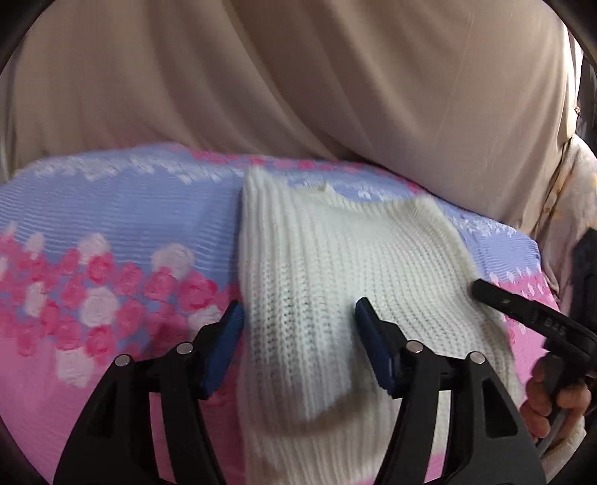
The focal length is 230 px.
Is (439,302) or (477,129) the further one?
(477,129)

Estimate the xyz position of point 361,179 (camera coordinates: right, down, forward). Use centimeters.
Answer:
(9.8, -10.1, 33.8)

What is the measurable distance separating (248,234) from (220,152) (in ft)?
0.869

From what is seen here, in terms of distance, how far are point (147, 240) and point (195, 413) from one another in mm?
164

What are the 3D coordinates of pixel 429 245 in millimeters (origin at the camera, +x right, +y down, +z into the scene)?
(113, 1, 175)

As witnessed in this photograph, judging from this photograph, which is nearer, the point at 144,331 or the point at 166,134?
the point at 144,331

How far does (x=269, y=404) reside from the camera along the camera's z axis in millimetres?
92

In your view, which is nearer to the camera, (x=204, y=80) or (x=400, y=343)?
(x=400, y=343)

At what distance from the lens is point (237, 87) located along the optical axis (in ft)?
0.878

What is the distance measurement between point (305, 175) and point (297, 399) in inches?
10.69

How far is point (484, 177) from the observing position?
35.0 centimetres

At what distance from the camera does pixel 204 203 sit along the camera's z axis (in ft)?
0.692

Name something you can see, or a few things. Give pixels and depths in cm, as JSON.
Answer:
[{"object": "floral bedspread", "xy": [112, 224], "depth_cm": 16.1}, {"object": "white knit sweater", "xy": [336, 261], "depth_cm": 14.6}]

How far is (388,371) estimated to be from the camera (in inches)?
2.77

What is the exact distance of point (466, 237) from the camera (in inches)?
13.04

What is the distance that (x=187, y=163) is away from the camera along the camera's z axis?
250mm

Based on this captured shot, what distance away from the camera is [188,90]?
0.844ft

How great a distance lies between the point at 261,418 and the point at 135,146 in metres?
0.432
